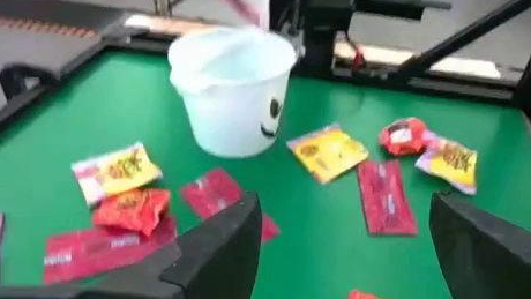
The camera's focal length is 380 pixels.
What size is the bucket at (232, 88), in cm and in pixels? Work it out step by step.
True span ~ 16.9 cm
Edges: (207, 151), (239, 27)
Span in pixels = sqrt((239 - 207)**2 + (151 - 27)**2) = 128 px
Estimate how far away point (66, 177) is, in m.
0.41
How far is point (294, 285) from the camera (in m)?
0.34
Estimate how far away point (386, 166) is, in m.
0.47
